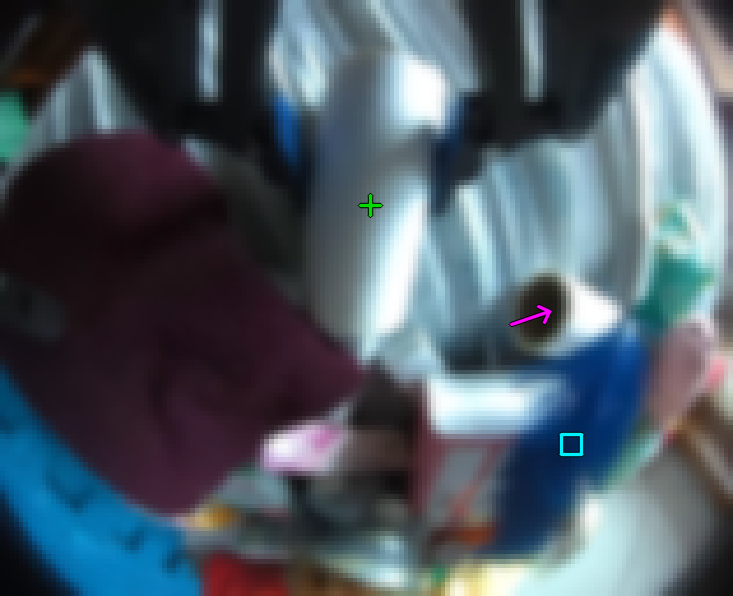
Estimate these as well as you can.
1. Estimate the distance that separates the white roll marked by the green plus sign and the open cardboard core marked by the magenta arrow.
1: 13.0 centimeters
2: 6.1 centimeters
1
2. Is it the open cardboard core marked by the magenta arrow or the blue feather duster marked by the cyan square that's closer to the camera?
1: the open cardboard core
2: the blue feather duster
2
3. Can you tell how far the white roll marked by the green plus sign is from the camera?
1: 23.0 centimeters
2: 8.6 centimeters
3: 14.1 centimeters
2
